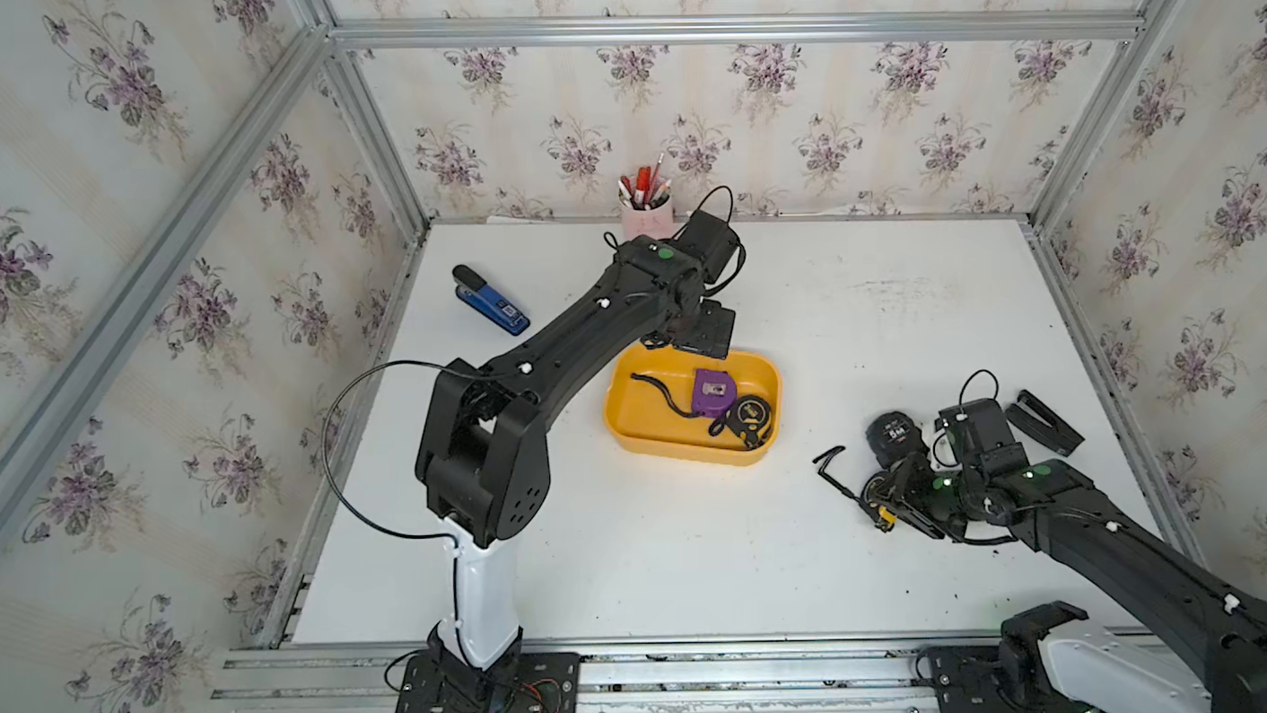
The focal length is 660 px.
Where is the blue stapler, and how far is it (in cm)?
(476, 294), 108.0 cm
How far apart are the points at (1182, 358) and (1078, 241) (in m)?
0.32
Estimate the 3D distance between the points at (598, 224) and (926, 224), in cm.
62.8
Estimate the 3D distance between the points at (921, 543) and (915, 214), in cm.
64.0
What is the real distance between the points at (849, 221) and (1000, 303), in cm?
31.1
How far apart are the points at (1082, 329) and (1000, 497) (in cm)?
63.7
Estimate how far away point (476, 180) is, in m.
1.20
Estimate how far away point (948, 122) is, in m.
1.13
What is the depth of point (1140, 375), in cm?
102.6
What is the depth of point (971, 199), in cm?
126.3
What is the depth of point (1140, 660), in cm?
56.5
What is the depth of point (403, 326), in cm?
108.5
